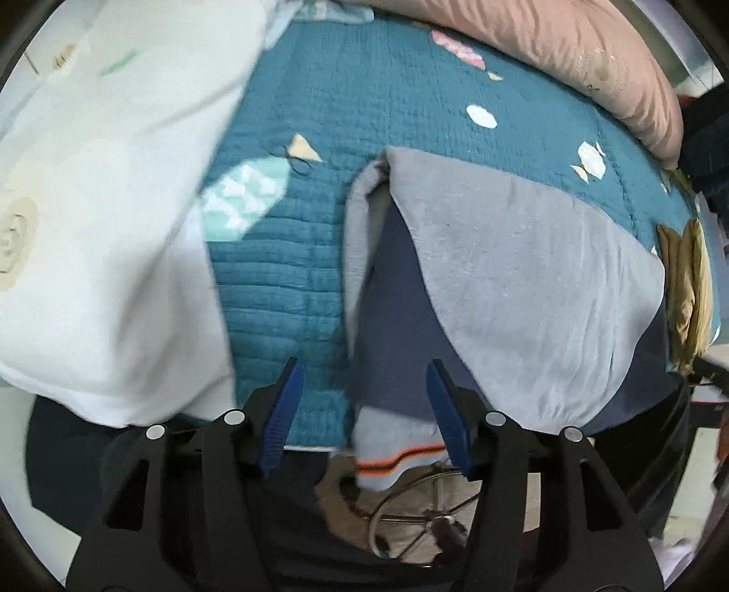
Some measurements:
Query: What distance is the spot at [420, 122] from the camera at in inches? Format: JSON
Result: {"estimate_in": 9.1}
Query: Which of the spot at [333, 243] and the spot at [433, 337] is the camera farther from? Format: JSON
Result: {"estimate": "spot at [333, 243]"}
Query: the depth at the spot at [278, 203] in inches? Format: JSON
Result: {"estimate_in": 7.9}
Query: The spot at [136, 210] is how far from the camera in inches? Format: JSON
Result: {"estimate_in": 5.7}
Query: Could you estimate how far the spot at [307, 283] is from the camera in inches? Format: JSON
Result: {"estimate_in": 7.7}
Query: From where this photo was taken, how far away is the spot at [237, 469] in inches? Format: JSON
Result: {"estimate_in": 2.0}
